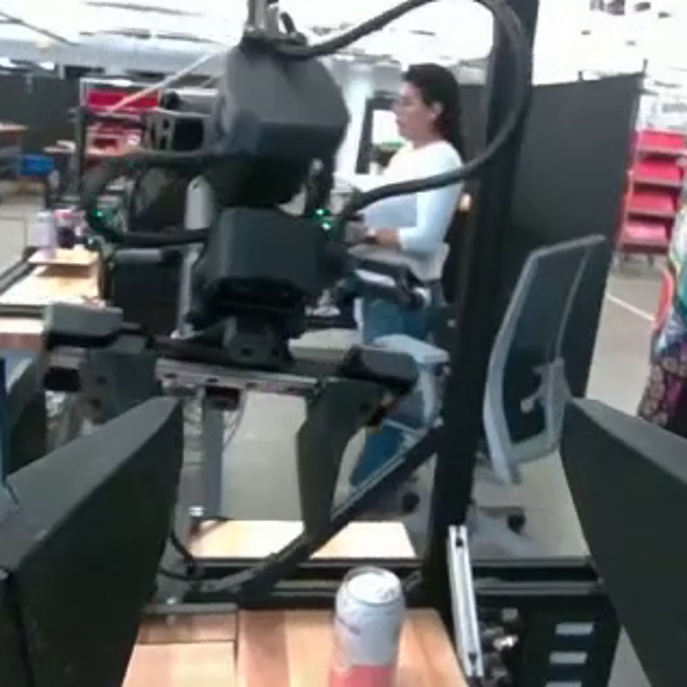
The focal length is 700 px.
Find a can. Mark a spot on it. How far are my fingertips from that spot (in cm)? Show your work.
Where the fingertips would meet: pixel (382, 433), depth ~ 11.0 cm
Can: pixel (368, 614), depth ~ 65.0 cm
Ahead = object depth - fingertip depth = 65.0 - 11.0 = 54.0 cm
Right of the fingertips ~ 3.7 cm
Down from the fingertips ~ 26.4 cm
Distance = sqrt(ahead**2 + right**2 + down**2) = sqrt(54.0**2 + 3.7**2 + 26.4**2) = 60.2 cm
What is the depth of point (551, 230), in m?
3.40
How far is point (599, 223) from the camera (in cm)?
312.3
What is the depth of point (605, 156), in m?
3.17
